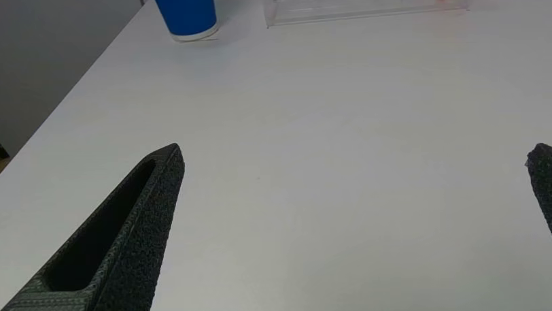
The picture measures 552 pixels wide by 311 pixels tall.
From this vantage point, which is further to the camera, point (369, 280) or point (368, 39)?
point (368, 39)

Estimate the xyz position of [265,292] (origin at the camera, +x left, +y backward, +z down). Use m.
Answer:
(0.005, -0.248, 0.077)

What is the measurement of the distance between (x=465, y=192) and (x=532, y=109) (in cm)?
11.7

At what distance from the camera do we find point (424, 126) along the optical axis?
1.116 feet

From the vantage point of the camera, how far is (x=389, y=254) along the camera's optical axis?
0.826 feet

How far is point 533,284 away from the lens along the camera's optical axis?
21.9 cm

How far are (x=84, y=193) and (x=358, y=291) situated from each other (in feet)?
0.742

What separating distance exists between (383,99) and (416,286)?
0.194 meters

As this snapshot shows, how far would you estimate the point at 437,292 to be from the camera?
0.226 meters

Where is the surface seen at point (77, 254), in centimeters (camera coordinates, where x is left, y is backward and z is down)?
(3.7, -8.6, 1.9)

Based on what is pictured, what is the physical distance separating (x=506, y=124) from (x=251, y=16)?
36.6cm

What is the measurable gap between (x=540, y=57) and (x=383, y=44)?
155 mm

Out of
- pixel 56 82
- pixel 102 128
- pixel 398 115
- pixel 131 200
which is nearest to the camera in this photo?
pixel 131 200

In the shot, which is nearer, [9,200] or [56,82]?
[9,200]

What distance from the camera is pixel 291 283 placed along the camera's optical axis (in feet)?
0.816

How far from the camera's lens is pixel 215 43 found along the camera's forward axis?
0.533 meters

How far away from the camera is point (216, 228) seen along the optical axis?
0.294 metres

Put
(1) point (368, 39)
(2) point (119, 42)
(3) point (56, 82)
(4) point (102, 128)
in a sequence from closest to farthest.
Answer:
(4) point (102, 128), (1) point (368, 39), (2) point (119, 42), (3) point (56, 82)

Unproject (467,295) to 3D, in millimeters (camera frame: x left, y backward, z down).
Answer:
(-102, -222, 74)

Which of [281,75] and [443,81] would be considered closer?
[443,81]

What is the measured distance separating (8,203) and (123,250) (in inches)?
12.71

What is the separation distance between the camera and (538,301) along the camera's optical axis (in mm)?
211

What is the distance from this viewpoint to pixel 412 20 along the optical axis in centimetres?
50.1
